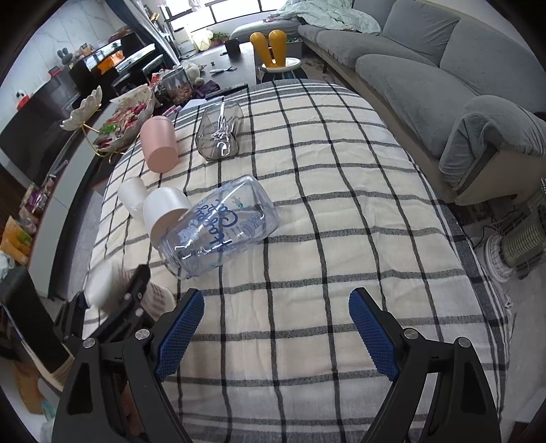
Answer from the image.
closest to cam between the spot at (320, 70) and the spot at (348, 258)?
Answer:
The closer one is the spot at (348, 258).
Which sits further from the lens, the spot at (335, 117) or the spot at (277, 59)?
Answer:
the spot at (277, 59)
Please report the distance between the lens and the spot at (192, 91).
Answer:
The camera is 63 cm from the spot at (192, 91).
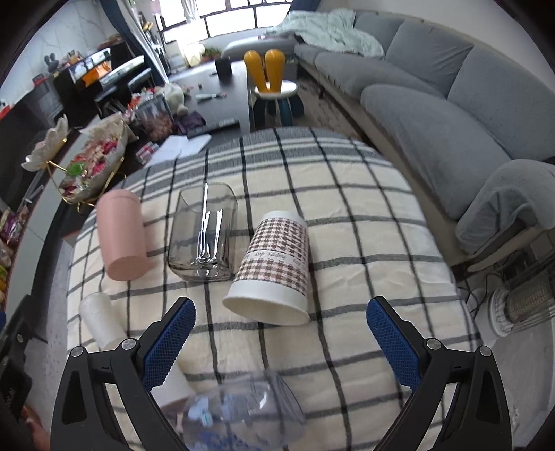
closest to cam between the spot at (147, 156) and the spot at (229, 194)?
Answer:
The closer one is the spot at (229, 194).
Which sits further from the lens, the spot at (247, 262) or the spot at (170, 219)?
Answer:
the spot at (170, 219)
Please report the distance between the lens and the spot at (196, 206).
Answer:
The camera is 23 cm from the spot at (196, 206).
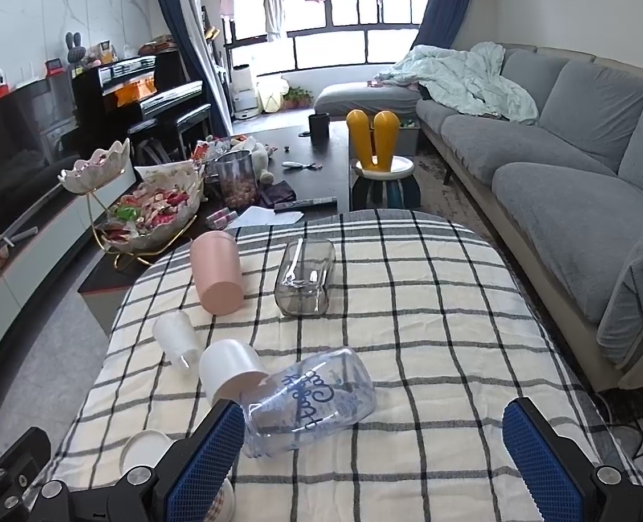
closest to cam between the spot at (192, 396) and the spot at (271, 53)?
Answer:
The closer one is the spot at (192, 396).
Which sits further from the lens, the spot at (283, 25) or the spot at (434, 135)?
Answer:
the spot at (283, 25)
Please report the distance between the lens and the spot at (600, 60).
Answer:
The camera is 124 cm from the spot at (600, 60).
